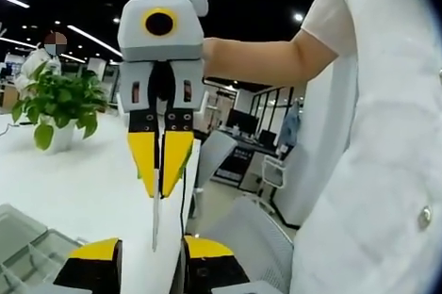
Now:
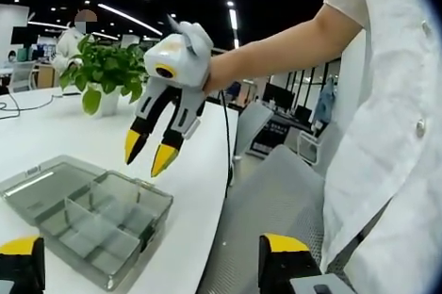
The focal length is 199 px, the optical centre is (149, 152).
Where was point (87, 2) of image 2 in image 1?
[57, 22]
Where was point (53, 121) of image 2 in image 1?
[4, 155]
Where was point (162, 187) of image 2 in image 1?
hidden
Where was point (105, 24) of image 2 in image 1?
[73, 46]
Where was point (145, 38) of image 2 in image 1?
[111, 62]
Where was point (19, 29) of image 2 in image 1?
out of view
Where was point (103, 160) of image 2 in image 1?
[49, 208]
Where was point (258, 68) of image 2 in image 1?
moved
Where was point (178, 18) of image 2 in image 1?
hidden
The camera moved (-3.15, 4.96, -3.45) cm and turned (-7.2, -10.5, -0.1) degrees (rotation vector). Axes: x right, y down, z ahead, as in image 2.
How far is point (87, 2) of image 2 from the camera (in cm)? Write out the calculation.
Same point in image 1: (57, 22)
Lens distortion: too large to triangulate
Depth ≈ 399.7 cm
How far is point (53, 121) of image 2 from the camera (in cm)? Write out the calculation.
Same point in image 1: (4, 155)
Lens distortion: too large to triangulate
Depth ≈ 63.1 cm
